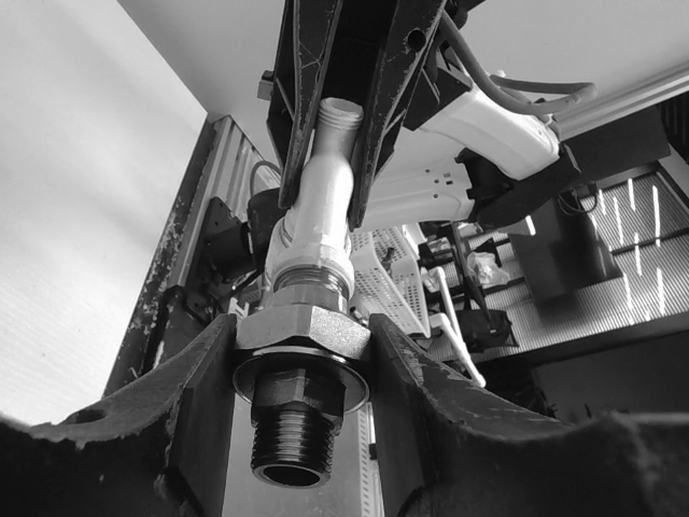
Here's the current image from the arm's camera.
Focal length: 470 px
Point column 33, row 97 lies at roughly 425 millimeters from the camera.
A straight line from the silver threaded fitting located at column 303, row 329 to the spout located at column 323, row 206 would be 59 millimeters long.
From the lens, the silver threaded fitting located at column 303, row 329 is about 115 millimeters away.
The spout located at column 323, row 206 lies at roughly 162 millimeters from the camera.
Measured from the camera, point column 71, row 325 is 384 millimeters away.
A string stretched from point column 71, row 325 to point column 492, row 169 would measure 457 millimeters.
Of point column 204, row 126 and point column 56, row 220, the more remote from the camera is point column 204, row 126.
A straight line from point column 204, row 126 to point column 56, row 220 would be 359 millimeters long.
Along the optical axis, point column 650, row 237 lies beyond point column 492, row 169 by 3565 millimeters.
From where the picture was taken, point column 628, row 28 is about 708 millimeters away.
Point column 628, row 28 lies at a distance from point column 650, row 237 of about 4027 millimeters.
